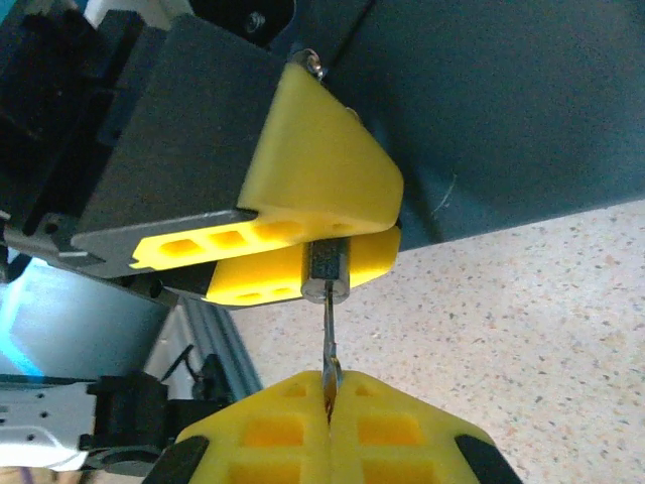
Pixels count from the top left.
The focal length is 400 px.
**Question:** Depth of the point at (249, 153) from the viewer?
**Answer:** ~3.1 in.

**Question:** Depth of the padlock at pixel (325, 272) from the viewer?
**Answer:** ~4.0 in.

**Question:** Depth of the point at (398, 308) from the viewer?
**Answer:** ~12.2 in.

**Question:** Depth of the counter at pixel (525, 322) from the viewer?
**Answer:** ~9.1 in.

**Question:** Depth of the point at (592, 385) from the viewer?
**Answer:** ~7.8 in.

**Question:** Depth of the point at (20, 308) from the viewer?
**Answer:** ~23.8 in.

